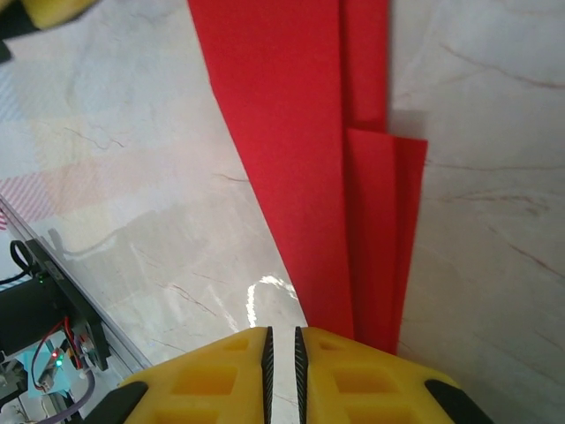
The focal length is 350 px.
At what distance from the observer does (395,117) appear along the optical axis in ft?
0.205

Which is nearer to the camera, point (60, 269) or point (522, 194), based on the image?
point (522, 194)

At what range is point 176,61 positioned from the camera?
0.102 m

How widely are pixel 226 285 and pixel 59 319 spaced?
311mm

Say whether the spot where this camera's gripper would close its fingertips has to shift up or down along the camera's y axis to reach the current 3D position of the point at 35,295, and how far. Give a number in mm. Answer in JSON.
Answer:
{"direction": "down", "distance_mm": 46}

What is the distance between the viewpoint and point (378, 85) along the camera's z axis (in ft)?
0.202

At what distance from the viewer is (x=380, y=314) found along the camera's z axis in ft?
0.254

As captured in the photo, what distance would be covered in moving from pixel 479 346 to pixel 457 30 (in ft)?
0.184

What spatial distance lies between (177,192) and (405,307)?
3.49 inches

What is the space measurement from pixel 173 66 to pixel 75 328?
1.119 feet

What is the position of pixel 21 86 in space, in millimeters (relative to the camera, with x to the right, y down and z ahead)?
(-172, -85, 231)

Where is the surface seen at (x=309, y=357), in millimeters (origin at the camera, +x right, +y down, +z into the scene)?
(6, 30, 72)

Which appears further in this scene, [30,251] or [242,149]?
[30,251]

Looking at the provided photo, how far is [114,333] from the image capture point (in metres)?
0.290

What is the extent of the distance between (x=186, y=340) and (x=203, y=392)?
112 mm

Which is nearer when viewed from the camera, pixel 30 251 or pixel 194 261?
pixel 194 261

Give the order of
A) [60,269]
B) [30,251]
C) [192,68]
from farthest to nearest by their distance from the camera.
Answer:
[30,251] → [60,269] → [192,68]

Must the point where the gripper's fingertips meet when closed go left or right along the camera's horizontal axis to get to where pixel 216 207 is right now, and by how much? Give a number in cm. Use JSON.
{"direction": "left", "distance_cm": 2.2}

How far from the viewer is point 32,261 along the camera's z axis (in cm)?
38.9

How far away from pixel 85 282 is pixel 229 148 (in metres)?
0.262

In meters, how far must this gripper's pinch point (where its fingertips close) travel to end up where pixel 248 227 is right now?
0.035

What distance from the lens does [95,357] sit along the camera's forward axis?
0.327 meters

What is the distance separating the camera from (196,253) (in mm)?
134

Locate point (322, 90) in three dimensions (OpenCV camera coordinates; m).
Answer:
(0.009, -0.024, 0.068)

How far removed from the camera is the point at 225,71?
0.084 metres

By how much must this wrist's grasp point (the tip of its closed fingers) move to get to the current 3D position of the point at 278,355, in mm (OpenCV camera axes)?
(-1, 13, 25)

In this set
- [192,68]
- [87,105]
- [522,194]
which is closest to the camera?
[522,194]
